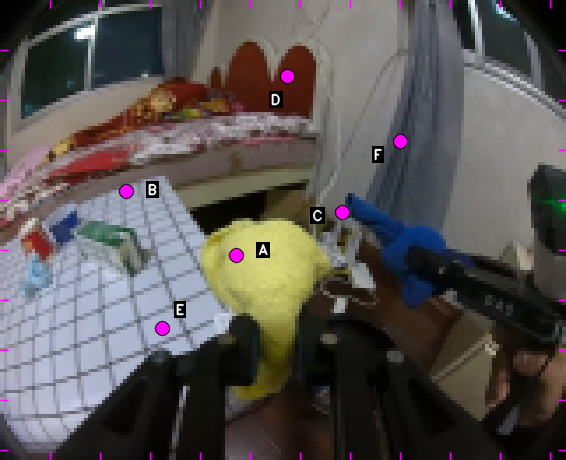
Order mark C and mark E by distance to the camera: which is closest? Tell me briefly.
Mark E, by the look of it.

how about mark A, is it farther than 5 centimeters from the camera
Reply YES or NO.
YES

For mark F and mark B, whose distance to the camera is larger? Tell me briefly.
Mark F, by depth.

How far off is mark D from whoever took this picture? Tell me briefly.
86.9 centimeters or so.

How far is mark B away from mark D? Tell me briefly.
Roughly 94.5 centimeters in a straight line.

